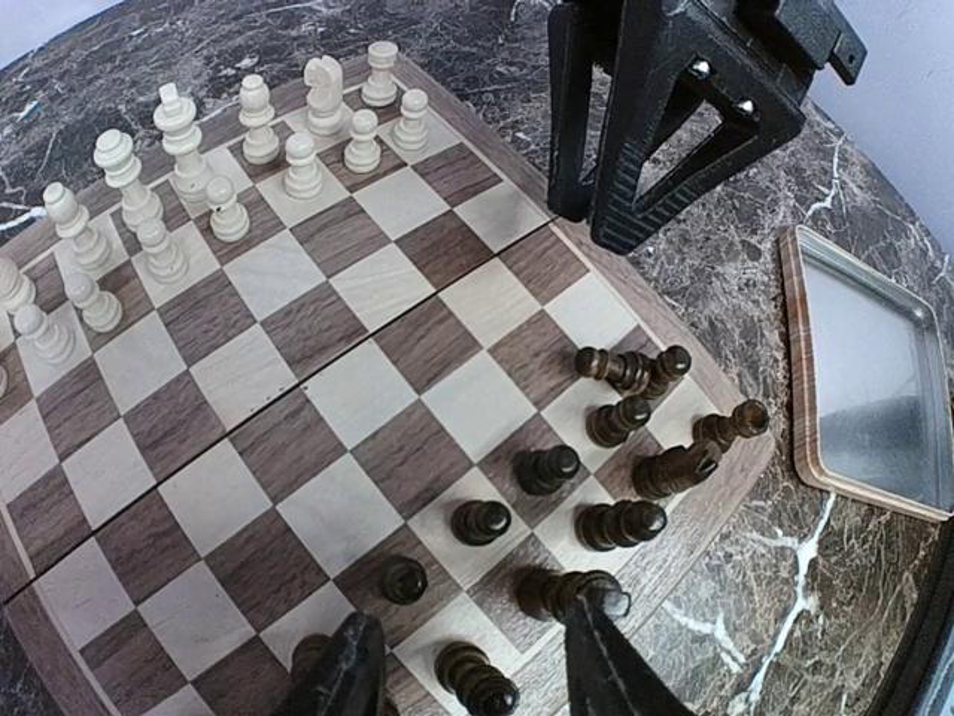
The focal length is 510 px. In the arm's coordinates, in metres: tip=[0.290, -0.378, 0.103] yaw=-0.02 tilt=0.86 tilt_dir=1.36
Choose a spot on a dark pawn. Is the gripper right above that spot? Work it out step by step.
Dark pawn: pixel (479, 522)
Where the gripper would land: (434, 610)
Error right in the picture: about 0.009 m
Error up in the picture: about 0.026 m
Picture right, in the arm's axes = (cos(yaw), sin(yaw)) = (cos(-0.02), sin(-0.02)) = (1.000, -0.020)
Picture up, in the arm's axes = (-sin(yaw), cos(yaw)) = (0.020, 1.000)
Move = error right * picture right + error up * picture up = 0.009 * (1.000, -0.020) + 0.026 * (0.020, 1.000) = (0.010, 0.026) m
New position = tip + move = (0.290, -0.378) + (0.010, 0.026) = (0.300, -0.352) m
Length of the move = sqrt(0.010^2 + 0.026^2) = 0.028 m
Lined up (within 0.02 m)? 0.028 >= 0.02, so no
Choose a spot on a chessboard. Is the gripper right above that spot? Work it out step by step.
Chessboard: pixel (286, 416)
Where the gripper would land: (434, 610)
Error right in the picture: about -0.050 m
Error up in the picture: about 0.062 m
Picture right, in the arm's axes = (cos(yaw), sin(yaw)) = (cos(-0.02), sin(-0.02)) = (1.000, -0.020)
Picture up, in the arm's axes = (-sin(yaw), cos(yaw)) = (0.020, 1.000)
Move = error right * picture right + error up * picture up = -0.050 * (1.000, -0.020) + 0.062 * (0.020, 1.000) = (-0.049, 0.063) m
New position = tip + move = (0.290, -0.378) + (-0.049, 0.063) = (0.241, -0.315) m
Length of the move = sqrt((-0.049)^2 + 0.063^2) = 0.080 m
Lined up (within 0.02 m)? 0.080 >= 0.02, so no
